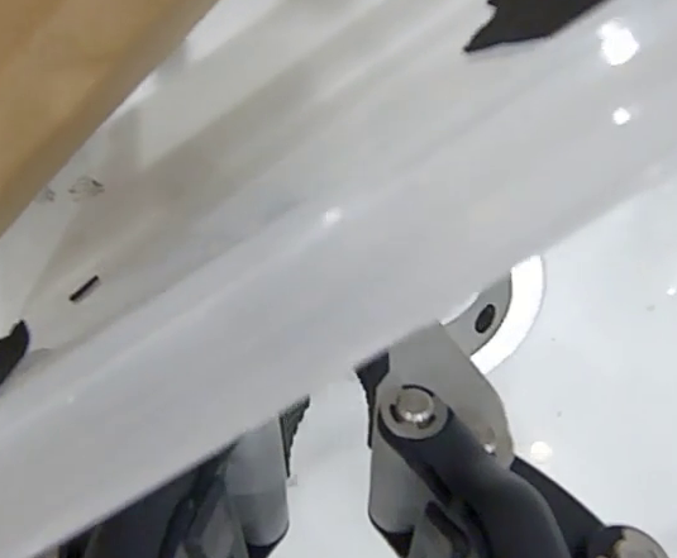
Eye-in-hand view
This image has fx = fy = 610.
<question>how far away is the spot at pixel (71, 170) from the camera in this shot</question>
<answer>about 12.2cm</answer>
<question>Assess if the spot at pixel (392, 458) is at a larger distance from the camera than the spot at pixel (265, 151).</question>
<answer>no</answer>
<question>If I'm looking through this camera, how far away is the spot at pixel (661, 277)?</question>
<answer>about 14.8cm</answer>
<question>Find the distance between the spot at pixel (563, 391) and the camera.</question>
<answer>about 15.7cm</answer>
